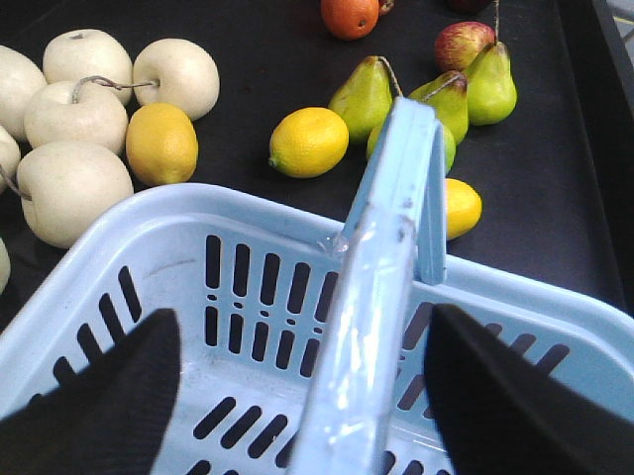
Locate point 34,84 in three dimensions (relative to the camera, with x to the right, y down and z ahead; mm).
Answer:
(-242, -118, 442)

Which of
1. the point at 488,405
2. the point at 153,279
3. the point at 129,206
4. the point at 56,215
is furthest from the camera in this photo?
the point at 56,215

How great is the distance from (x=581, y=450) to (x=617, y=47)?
0.707 m

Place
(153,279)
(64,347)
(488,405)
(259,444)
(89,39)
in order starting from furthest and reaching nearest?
(89,39), (259,444), (153,279), (64,347), (488,405)

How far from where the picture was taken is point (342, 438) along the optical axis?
8.2 centimetres

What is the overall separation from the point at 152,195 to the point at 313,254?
8.6 centimetres

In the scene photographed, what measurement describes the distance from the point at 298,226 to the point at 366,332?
0.505 feet

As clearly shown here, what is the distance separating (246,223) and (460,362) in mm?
173

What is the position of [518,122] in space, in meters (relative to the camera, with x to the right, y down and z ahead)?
(0.263, -0.117, 0.607)

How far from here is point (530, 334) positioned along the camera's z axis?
0.245 metres

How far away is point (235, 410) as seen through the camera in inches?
13.08

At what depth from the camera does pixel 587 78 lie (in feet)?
2.150

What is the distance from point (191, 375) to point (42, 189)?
0.169 m

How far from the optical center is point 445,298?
0.244 metres

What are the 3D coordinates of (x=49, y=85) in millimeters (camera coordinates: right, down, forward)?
(-227, -117, 437)

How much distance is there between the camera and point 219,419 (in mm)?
327

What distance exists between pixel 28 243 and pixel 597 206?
1.792 feet

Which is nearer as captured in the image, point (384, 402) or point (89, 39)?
point (384, 402)

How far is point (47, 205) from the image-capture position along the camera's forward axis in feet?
1.153

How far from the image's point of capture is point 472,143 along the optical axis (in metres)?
0.567

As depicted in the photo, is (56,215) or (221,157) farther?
(221,157)

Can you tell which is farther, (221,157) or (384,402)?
(221,157)

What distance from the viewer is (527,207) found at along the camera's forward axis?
507 millimetres
